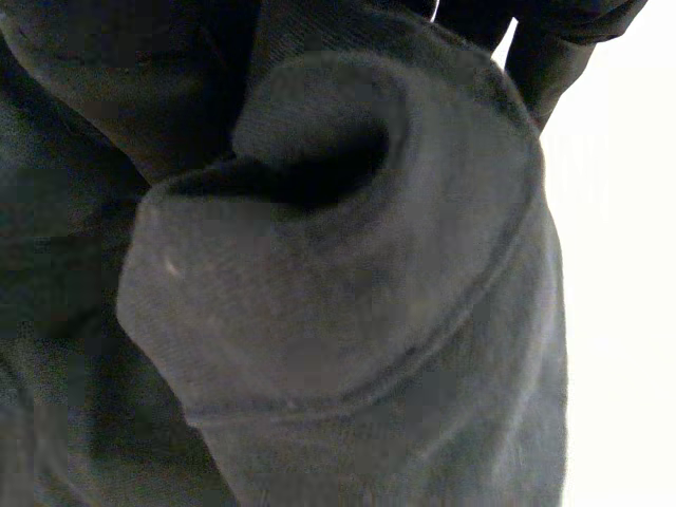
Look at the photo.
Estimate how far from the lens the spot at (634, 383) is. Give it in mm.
Close to 472 mm.
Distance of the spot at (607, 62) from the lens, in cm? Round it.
The spot at (607, 62) sits about 51 cm away.
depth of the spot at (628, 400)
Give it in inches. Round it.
Somewhere near 19 in.
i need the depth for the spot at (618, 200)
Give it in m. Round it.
The depth is 0.49 m.
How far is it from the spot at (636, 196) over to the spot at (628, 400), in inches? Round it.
That's roughly 9 in.
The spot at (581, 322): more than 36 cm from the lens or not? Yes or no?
yes
